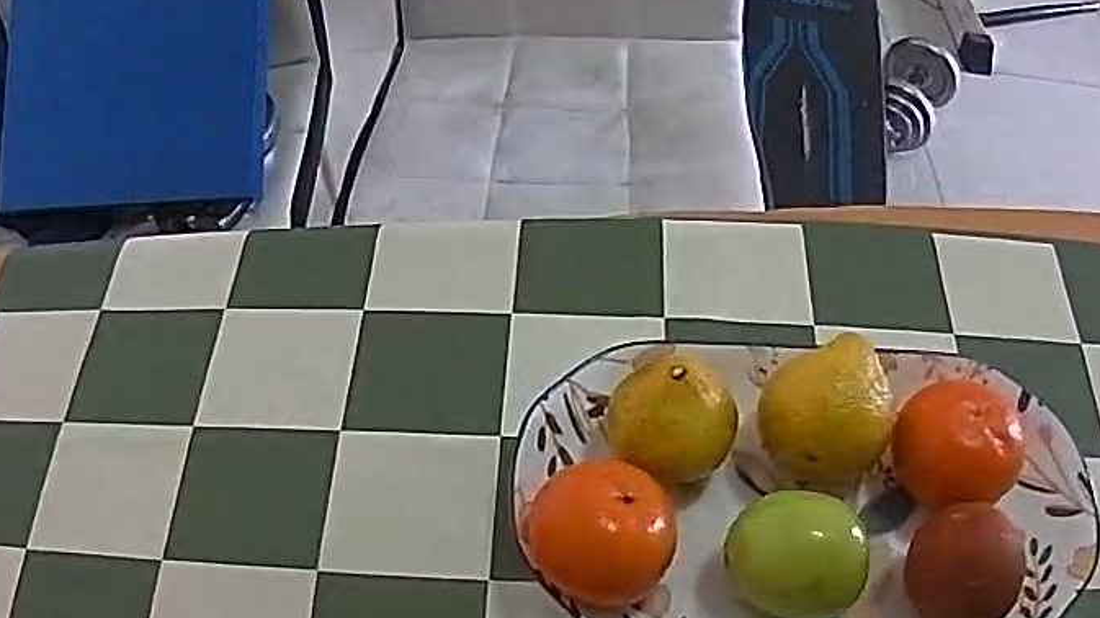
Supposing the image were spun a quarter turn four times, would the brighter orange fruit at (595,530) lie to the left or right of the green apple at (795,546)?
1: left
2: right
1
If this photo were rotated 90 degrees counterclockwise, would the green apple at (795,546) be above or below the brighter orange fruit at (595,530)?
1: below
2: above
2
